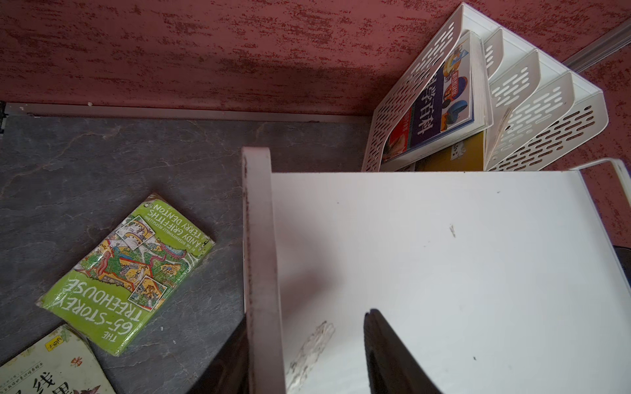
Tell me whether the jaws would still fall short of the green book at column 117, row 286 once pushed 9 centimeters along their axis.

Yep

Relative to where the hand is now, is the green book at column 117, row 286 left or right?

Pretty sure it's left.

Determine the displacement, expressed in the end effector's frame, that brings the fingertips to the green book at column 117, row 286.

The gripper should go 29.9 centimeters to the left, 18.0 centimeters down and 18.1 centimeters forward.

